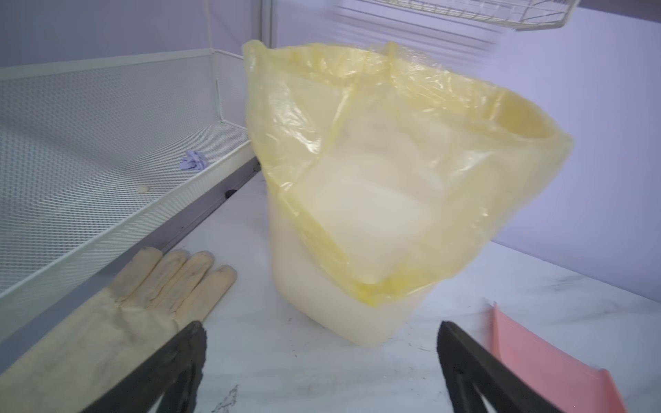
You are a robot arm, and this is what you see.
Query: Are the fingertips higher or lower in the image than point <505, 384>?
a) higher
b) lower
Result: a)
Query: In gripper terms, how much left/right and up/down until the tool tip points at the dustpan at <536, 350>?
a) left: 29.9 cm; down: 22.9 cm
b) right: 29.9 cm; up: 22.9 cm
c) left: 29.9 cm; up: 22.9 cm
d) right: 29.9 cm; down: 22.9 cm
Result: d)
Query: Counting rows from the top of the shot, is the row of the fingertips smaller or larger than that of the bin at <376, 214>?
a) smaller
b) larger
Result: b)
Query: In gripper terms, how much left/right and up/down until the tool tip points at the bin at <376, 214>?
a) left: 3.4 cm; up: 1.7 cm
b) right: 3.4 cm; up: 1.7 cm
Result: b)
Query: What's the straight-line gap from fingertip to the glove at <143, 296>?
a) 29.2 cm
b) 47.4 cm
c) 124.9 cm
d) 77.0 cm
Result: a)
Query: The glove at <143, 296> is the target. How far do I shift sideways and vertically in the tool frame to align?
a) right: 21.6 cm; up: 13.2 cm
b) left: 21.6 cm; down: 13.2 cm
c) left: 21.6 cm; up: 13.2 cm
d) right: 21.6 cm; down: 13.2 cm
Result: b)
